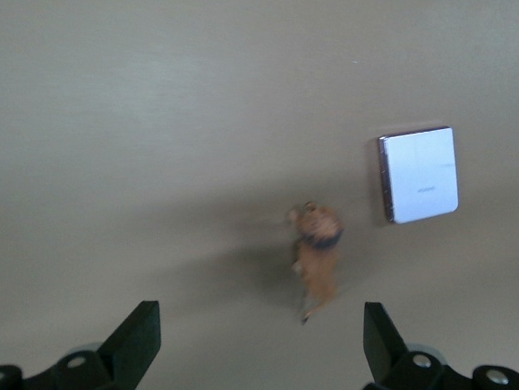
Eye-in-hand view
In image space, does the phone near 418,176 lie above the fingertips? yes
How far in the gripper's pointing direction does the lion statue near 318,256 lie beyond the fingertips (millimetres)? 128
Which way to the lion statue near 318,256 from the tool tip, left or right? right
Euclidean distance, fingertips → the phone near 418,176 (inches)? 8.9
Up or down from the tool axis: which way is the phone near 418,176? up
